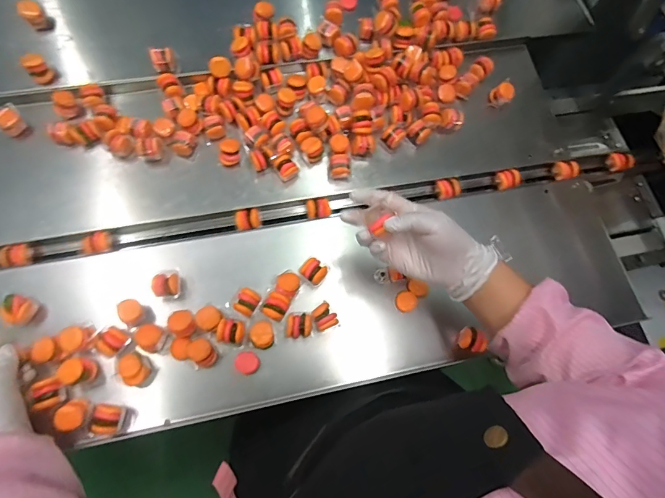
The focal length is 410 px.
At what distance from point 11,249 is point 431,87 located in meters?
0.649

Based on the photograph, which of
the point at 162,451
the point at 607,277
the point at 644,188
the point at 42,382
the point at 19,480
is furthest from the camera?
the point at 162,451

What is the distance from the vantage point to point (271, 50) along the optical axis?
2.078 feet

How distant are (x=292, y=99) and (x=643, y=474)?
580 mm

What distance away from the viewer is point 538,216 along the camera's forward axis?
2.946ft

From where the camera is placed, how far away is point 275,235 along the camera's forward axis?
0.581 meters

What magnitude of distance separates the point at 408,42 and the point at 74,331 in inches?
25.33

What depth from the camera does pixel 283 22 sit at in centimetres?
65.0

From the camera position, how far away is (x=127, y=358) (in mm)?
484

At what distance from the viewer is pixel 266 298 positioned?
525 millimetres

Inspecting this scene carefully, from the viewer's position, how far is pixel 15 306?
492 millimetres

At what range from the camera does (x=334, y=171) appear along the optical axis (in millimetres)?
595

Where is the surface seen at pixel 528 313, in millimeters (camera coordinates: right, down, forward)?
(196, 65, 412)

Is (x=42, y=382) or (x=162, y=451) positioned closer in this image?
(x=42, y=382)

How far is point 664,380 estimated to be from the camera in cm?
32.2

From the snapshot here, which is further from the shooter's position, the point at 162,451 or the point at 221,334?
the point at 162,451

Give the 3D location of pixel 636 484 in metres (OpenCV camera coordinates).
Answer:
(0.161, 0.125, 0.218)

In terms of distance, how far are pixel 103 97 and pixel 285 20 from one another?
302 mm

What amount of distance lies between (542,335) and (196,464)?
3.577 feet

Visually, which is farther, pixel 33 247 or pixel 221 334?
pixel 33 247

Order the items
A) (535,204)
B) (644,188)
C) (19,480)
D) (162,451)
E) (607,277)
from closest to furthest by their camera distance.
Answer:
1. (19,480)
2. (644,188)
3. (607,277)
4. (535,204)
5. (162,451)

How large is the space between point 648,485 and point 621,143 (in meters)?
0.677

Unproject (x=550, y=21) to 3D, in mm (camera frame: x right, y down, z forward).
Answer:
(503, -525, 951)
